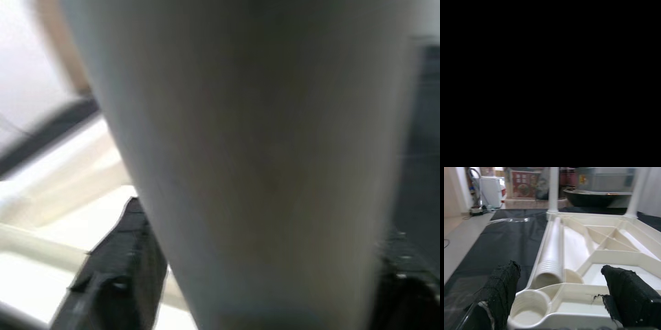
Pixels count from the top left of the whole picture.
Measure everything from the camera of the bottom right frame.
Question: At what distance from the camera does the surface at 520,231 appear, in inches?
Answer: About 18.7 in

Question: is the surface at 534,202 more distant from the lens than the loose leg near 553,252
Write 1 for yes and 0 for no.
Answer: 1

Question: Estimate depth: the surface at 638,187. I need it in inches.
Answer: About 19.8 in

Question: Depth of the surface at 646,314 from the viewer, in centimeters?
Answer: About 6.2 cm

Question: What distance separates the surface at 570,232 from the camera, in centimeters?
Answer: About 46.2 cm

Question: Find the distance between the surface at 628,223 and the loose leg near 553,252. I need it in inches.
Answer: About 14.8 in

